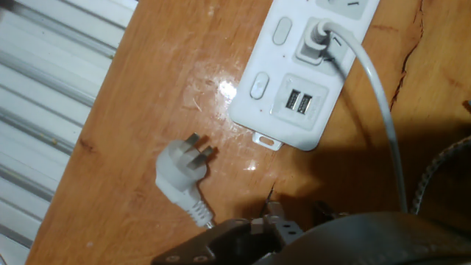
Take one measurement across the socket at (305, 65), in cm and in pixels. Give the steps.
Actual size ≈ 6.9 cm
Edges: (255, 44), (344, 82)
Size in the image = √((344 - 255)² + (82 - 44)²) = 97 px
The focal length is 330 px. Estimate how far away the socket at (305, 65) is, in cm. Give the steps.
Distance = focal length × actual size / size in the image = 330 × 6.9 / 97 = 23.5 cm
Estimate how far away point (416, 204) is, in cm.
25.6
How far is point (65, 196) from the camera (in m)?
0.29
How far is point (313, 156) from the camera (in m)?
0.27
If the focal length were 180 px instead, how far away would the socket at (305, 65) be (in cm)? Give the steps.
Distance = focal length × actual size / size in the image = 180 × 6.9 / 97 = 12.8 cm
